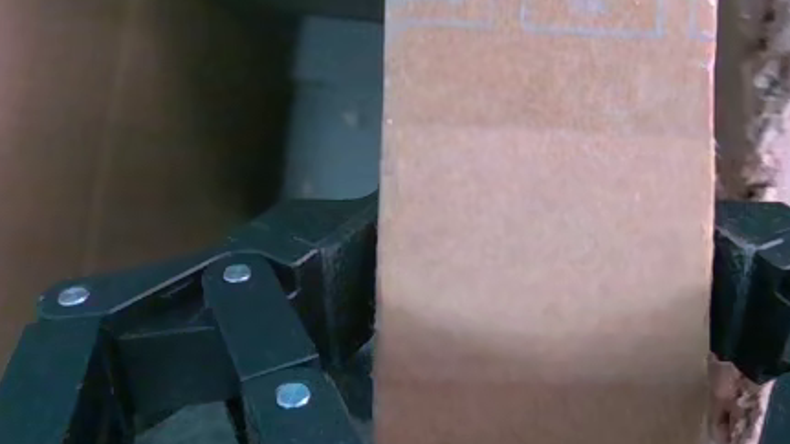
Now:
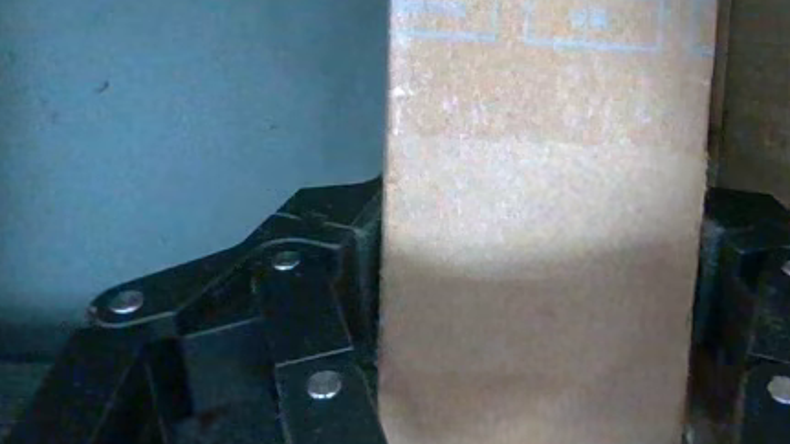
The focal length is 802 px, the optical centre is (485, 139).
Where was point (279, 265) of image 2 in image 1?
on the gripper
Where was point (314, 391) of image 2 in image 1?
on the gripper
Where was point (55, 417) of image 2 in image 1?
on the gripper
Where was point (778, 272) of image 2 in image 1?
on the gripper
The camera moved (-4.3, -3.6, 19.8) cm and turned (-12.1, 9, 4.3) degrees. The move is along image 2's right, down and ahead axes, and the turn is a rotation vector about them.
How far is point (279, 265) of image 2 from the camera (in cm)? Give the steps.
Match in image 1: it moves with the camera, so can't triangulate
Depth ≈ 11.3 cm
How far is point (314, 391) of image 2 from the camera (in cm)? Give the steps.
Match in image 1: it moves with the camera, so can't triangulate
Depth ≈ 8.8 cm
